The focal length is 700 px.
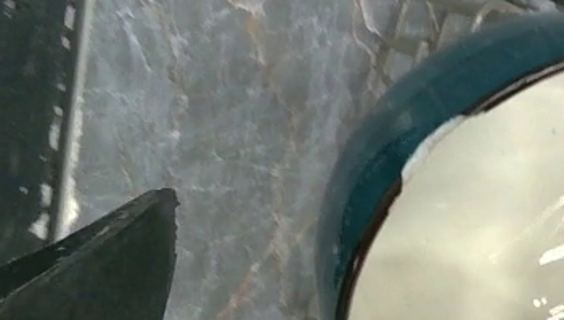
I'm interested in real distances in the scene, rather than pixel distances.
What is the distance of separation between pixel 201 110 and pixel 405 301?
0.447 ft

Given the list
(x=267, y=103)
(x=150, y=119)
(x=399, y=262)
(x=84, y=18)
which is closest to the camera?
(x=399, y=262)

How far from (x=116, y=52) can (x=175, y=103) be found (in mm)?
31

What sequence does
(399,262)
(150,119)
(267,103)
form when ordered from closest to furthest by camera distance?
(399,262), (150,119), (267,103)

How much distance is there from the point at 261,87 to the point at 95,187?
7.5 centimetres

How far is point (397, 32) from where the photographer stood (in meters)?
0.32

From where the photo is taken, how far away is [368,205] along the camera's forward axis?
12.7 cm

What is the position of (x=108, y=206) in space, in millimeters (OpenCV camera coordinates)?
(-63, 17, 271)

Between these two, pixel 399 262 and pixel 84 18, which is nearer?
pixel 399 262

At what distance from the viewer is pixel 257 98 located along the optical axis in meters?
0.29

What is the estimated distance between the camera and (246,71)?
11.14 inches

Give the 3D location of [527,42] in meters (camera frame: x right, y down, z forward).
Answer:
(0.047, -0.023, 0.128)

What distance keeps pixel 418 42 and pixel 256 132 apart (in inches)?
3.76

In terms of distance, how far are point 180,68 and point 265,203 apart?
0.08 metres

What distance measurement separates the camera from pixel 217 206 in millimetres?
300

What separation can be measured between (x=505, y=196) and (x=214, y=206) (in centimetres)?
15.0

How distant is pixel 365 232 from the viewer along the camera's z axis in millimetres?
125

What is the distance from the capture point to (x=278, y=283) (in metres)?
0.33

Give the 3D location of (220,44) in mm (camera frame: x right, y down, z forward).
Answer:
(-23, -45, 273)

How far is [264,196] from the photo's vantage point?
312 mm

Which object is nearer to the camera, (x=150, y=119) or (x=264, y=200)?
(x=150, y=119)

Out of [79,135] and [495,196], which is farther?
[79,135]

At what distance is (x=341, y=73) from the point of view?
0.31 metres
